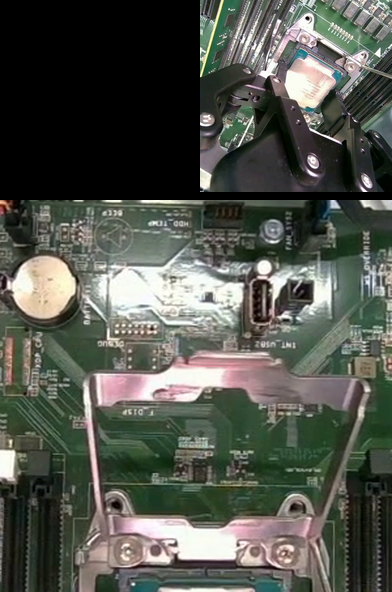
(1) distance from camera to point (91, 575)?
Solution: 5.9 inches
(2) Tell me the distance between the cpu cover located at (245, 377) and point (344, 204).
Solution: 2.2 inches
(3) What's the z-distance of the cpu cover located at (245, 377) from the camera?
Solution: 6.4 inches
(4) Looking at this photo, what's the depth of point (294, 401)?
Solution: 6.4 inches
(5) Let me know the depth of point (149, 224).
Solution: 6.6 inches
(6) What's the straight distance from point (294, 401) over to point (149, 224)?
Solution: 2.9 inches
